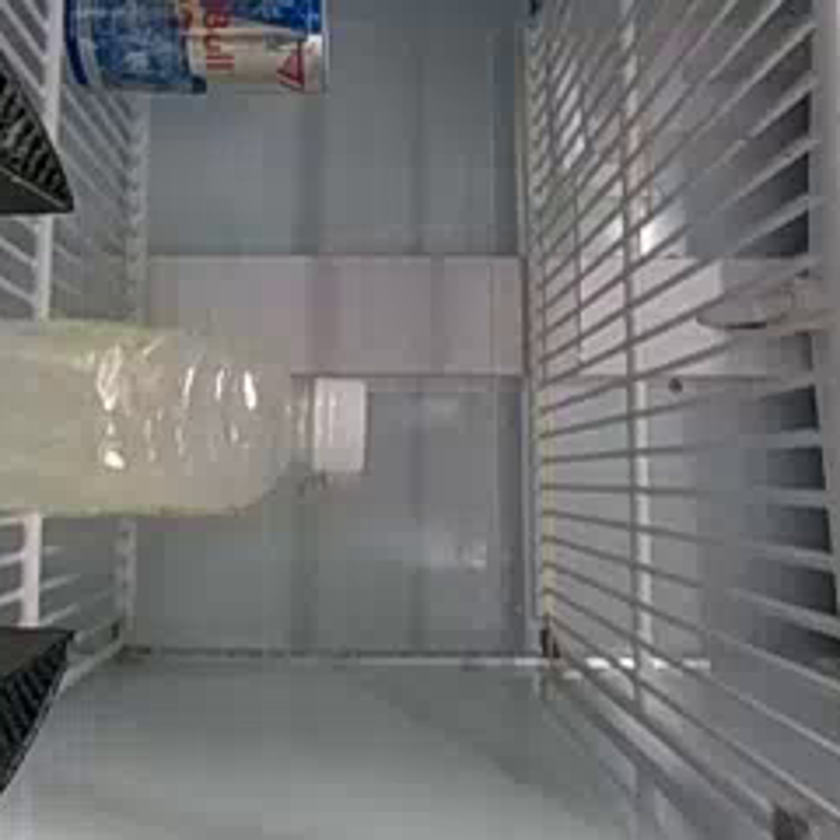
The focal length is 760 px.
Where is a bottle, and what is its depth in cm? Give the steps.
Location: (68, 418)
Endpoints: (105, 511), (110, 322)
Apparent span = sqrt((110 - 105)^2 + (511 - 322)^2) = 189 px
True span: about 5.6 cm
Distance = focal length * true span / apparent span = 760 * 5.6 / 189 = 22.5 cm
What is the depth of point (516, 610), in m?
0.54
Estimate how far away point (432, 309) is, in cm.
53.0
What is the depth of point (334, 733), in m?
0.35
